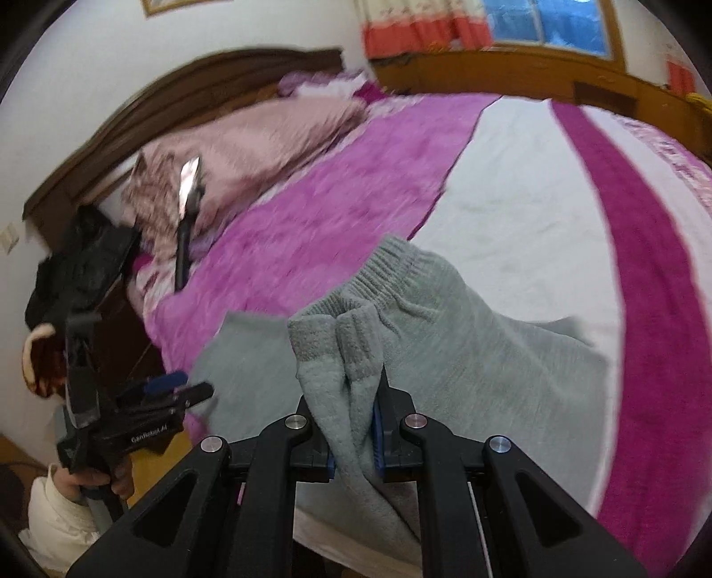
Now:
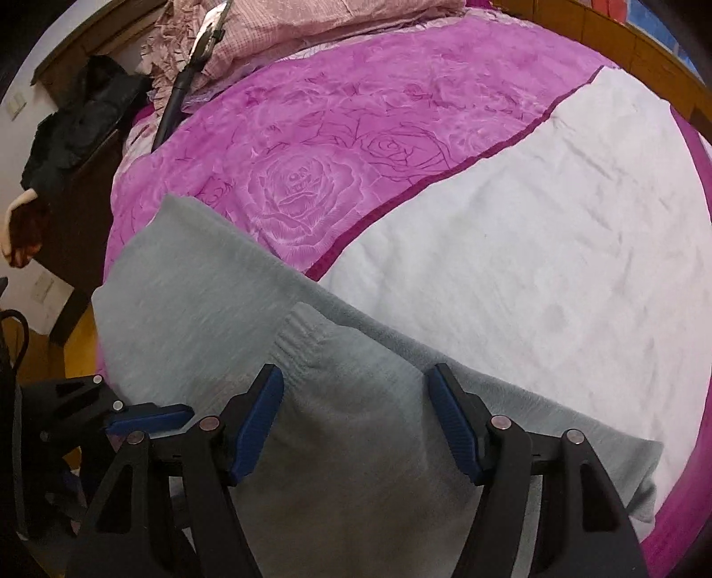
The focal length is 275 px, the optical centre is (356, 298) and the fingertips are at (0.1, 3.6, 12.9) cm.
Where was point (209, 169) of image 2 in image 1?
[243, 294]
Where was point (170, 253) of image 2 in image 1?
[244, 344]
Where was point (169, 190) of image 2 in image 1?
[220, 311]
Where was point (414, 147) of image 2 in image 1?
[369, 250]
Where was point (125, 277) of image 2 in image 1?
[212, 365]
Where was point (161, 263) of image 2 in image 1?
[240, 351]
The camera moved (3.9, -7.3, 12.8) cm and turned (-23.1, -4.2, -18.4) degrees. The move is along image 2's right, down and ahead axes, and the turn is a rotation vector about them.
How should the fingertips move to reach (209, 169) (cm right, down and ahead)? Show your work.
In image 1: (243, 294)
Lens distortion: too large to triangulate
Estimated depth ≈ 21.6 cm
Right of the camera ≈ -14.2 cm
Down from the camera ≈ -12.5 cm
From the fingertips = (right, down, depth) - fingertips = (-14.2, -12.5, 21.6) - (0.1, 3.6, 12.9) = (-14.3, -16.1, 8.7) cm
Between the fingers? no
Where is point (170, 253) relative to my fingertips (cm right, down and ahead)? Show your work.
In image 1: (244, 344)
Lens distortion: too large to triangulate
Estimated depth ≈ 16.7 cm
Right of the camera ≈ -13.8 cm
Down from the camera ≈ -3.4 cm
From the fingertips = (right, down, depth) - fingertips = (-13.8, -3.4, 16.7) - (0.1, 3.6, 12.9) = (-13.9, -7.0, 3.8) cm
Between the fingers? no
